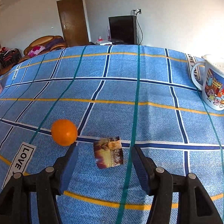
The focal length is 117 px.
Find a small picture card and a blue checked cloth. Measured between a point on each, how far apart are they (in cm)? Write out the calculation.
Small picture card: pixel (108, 152), depth ≈ 11.2 cm
Blue checked cloth: pixel (155, 119), depth ≈ 16.6 cm
Gap in the image plane ≈ 8.1 cm
Depth gap = 16.6 − 11.2 = 5.4 cm
Distance = √(gap in the image plane² + depth gap²) = √(8.1² + 5.4²) = 9.7 cm
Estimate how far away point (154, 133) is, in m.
0.149
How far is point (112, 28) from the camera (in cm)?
156.3
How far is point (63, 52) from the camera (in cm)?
31.3
